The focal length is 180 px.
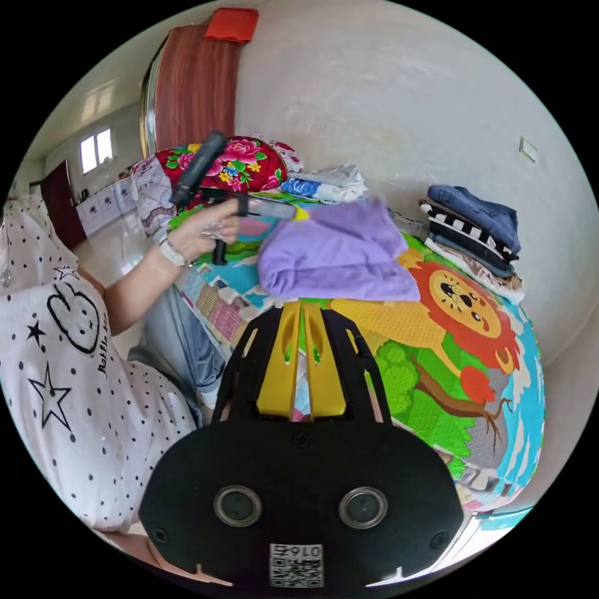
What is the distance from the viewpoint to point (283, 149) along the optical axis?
0.934 m

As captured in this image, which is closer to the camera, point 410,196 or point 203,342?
point 203,342

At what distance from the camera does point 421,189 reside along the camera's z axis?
73.5 centimetres

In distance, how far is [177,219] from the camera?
1.983 ft

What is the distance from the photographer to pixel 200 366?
613mm

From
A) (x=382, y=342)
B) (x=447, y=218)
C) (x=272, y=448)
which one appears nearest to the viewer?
(x=272, y=448)

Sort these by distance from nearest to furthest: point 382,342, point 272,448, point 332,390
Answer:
point 272,448 → point 332,390 → point 382,342

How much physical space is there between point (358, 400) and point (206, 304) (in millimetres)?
410

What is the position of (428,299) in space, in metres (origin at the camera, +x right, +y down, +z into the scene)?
(0.316, -0.013, 0.369)

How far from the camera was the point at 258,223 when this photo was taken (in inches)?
22.96

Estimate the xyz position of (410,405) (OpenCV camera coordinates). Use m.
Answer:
(0.163, 0.151, 0.206)

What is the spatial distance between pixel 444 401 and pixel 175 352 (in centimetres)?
65.8

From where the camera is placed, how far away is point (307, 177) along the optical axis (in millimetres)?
811

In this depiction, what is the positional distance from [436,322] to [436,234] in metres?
0.487

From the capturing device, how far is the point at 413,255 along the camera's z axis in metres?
0.528

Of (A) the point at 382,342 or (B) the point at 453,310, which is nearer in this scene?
(A) the point at 382,342

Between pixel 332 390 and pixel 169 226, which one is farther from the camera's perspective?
pixel 169 226

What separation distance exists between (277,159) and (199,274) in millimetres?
987

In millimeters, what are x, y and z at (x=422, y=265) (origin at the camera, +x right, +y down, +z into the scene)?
(393, -127, 487)

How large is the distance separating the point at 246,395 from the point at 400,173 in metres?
1.207

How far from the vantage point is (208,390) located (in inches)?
27.05

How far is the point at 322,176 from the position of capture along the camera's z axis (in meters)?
0.822

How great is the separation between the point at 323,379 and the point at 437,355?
31.5cm
